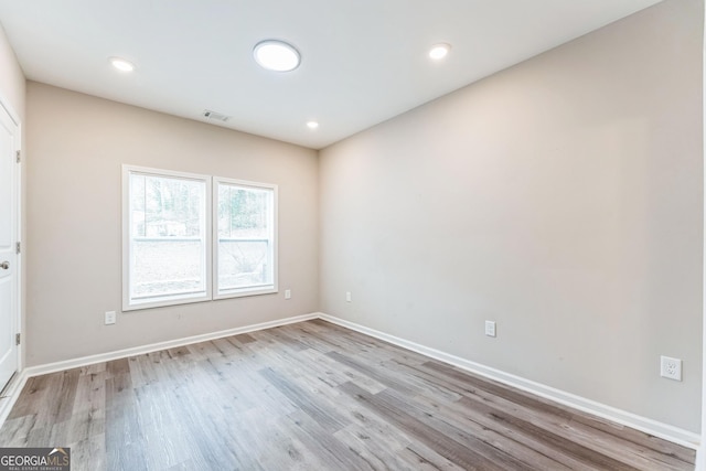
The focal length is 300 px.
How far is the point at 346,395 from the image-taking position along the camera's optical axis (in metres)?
2.38

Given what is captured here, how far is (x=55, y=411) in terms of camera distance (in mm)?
2113

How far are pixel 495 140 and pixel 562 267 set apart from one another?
1.19m

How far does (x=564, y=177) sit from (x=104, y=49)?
361 cm

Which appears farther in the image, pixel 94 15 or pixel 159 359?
pixel 159 359

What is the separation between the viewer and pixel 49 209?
281 cm

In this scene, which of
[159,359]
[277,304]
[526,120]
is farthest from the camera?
[277,304]

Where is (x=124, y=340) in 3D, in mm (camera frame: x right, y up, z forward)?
(-2399, -1098, 3172)

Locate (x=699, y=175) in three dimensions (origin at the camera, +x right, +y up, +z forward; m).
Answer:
(2.01, 0.34, 1.75)

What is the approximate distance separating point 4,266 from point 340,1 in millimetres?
2969

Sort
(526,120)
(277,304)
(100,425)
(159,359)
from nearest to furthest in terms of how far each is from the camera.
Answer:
1. (100,425)
2. (526,120)
3. (159,359)
4. (277,304)

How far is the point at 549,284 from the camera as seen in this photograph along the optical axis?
2.33m

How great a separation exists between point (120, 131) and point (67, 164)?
1.89 ft

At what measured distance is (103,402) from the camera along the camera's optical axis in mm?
2258

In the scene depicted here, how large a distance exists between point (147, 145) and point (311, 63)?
7.00 ft

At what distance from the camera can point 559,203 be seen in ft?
7.51

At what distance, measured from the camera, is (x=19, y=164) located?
2.49m

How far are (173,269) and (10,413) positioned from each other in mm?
1723

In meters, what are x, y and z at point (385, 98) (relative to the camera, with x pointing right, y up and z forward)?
(0.34, 1.42, 3.15)

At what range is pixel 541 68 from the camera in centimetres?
239

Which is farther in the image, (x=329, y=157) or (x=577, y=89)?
(x=329, y=157)

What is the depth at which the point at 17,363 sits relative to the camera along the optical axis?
248 centimetres

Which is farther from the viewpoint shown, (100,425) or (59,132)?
(59,132)
